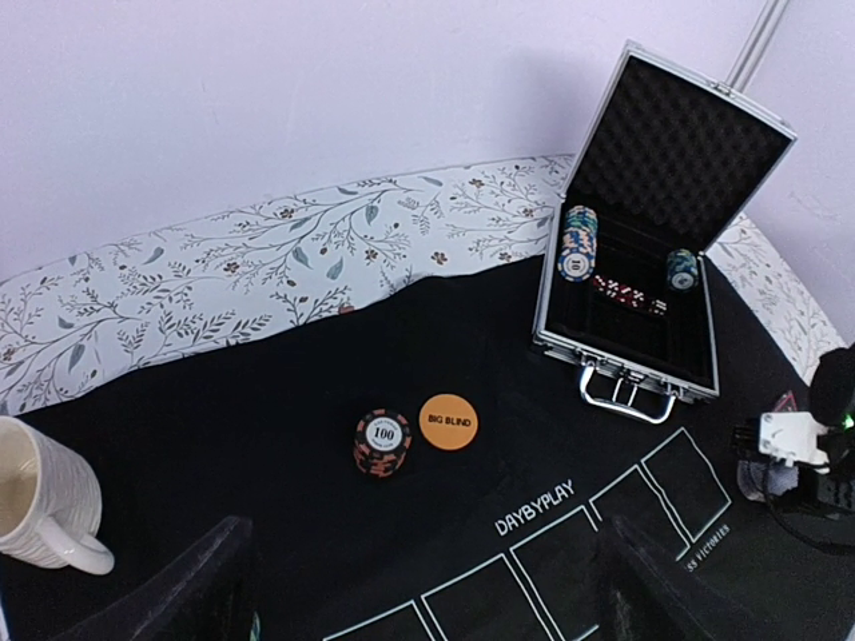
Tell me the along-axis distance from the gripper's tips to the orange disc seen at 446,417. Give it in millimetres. 233 mm.
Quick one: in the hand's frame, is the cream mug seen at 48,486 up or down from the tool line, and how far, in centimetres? Down 10.3 cm.
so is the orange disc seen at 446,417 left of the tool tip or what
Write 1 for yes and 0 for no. 0
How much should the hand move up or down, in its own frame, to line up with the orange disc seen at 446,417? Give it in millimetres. Down 147 mm.
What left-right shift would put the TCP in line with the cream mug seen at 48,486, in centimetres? Left 24.2 cm.
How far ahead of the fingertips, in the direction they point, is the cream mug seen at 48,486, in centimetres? 7.9 cm.
